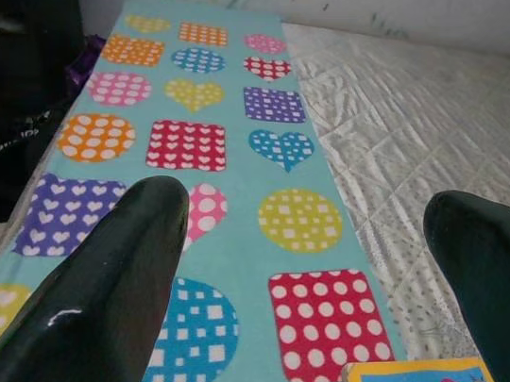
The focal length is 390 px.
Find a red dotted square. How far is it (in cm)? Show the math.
Pixel: (329, 323)
Edges: (322, 271), (340, 376)
Apparent size = √((340 − 322)² + (376 − 271)²) = 107 px
Real size ≈ 13.6 cm
Distance from the camera = focal length × real size ÷ apparent size = 390 × 13.6 ÷ 107 = 49.6 cm
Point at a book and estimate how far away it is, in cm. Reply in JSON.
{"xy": [429, 380], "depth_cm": 43.6}
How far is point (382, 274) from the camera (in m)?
0.55
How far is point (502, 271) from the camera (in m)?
0.07
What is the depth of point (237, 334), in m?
0.44
